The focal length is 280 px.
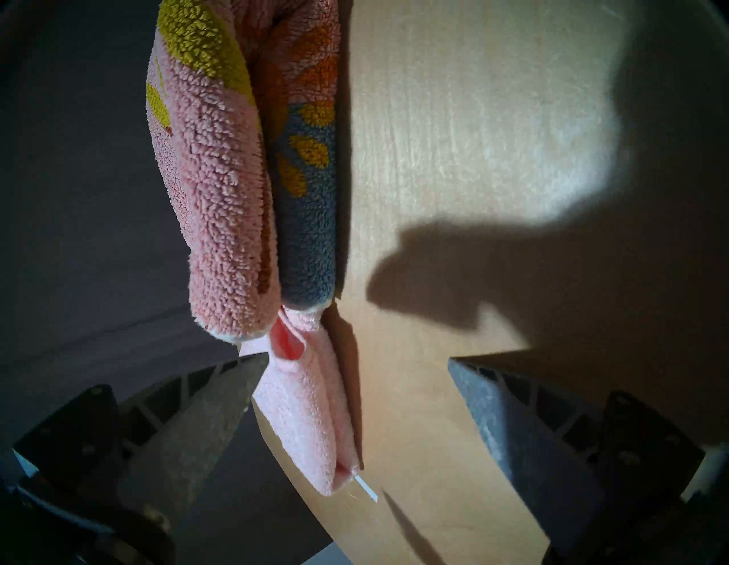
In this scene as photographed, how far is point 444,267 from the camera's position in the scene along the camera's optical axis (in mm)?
107

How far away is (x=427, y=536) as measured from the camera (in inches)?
6.94

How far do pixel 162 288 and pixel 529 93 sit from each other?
106.9 cm

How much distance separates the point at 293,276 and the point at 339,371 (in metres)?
0.083

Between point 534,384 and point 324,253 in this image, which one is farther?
point 324,253

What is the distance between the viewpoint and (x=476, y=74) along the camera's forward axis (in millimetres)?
76

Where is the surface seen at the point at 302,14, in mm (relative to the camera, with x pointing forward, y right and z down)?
(99, -25, -113)

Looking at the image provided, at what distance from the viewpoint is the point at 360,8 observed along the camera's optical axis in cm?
9.8

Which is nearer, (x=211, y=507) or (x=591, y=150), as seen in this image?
(x=591, y=150)

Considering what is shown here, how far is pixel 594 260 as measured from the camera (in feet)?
0.222

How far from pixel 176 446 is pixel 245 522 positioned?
2227 millimetres

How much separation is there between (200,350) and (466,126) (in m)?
1.179

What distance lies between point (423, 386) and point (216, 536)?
2187 millimetres

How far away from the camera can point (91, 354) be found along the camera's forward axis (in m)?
0.754

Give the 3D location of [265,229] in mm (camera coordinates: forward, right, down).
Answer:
(118, -41, -22)

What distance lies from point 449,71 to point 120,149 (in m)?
0.943

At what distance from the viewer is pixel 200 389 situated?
0.074 metres

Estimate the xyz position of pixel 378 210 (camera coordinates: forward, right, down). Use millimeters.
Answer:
(125, 8, -32)

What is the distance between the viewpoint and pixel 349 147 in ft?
0.419

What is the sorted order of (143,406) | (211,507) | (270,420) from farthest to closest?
(211,507) → (270,420) → (143,406)

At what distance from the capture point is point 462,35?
0.074 m

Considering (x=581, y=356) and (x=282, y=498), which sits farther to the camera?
(x=282, y=498)

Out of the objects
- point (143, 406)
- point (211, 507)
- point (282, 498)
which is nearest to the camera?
point (143, 406)
